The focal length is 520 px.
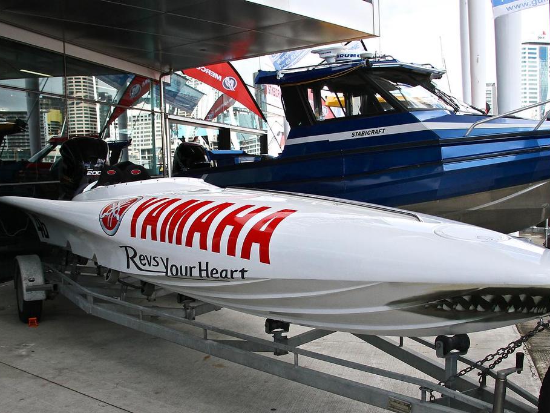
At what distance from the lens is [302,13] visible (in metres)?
6.10

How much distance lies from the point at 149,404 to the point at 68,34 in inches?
223

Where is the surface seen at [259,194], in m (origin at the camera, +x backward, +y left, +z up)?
(-3.40, 0.10, 0.08)

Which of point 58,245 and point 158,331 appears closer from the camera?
point 158,331

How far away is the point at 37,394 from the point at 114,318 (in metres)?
0.60

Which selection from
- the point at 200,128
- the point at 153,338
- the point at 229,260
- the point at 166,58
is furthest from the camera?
the point at 200,128

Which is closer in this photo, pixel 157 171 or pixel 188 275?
pixel 188 275

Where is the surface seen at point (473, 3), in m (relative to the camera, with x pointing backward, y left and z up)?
(-12.31, -4.75, 4.84)

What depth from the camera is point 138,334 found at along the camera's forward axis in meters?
4.19

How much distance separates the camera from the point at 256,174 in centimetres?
600

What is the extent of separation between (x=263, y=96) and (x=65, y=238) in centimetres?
1140

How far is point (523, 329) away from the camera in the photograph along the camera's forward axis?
174 inches

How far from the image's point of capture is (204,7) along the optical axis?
5.87 meters

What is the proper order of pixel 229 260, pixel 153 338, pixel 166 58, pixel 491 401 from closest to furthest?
pixel 491 401 < pixel 229 260 < pixel 153 338 < pixel 166 58

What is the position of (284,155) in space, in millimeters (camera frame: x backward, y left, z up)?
(-5980, -105, 591)

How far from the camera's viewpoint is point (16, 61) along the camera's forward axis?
6.51m

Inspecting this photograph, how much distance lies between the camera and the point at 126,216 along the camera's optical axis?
133 inches

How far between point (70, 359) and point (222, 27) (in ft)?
15.2

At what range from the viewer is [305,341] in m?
2.84

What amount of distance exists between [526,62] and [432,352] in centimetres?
1204

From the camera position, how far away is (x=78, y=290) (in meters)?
3.84

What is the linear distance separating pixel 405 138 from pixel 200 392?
335 cm

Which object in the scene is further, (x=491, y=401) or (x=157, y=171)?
(x=157, y=171)
